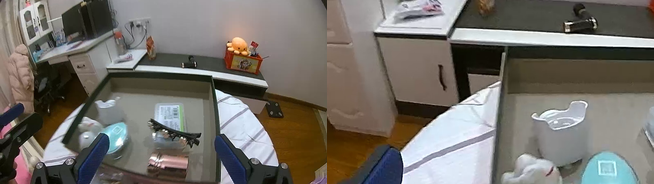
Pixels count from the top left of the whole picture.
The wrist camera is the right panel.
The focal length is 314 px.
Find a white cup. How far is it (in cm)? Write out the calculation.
Location: (560, 133)
Opposite edges: (533, 134), (587, 134)
Span in the image = 587 - 533 = 54 px
Real span: about 5.0 cm
Depth = focal length * real span / span in the image = 314 * 5.0 / 54 = 29.1 cm
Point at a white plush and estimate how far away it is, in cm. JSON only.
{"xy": [531, 173], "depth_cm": 23.2}
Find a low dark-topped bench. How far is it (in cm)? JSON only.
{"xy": [623, 20], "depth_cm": 120.9}
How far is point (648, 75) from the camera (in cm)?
38.7
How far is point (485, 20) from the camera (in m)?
1.184
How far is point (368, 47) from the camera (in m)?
1.032
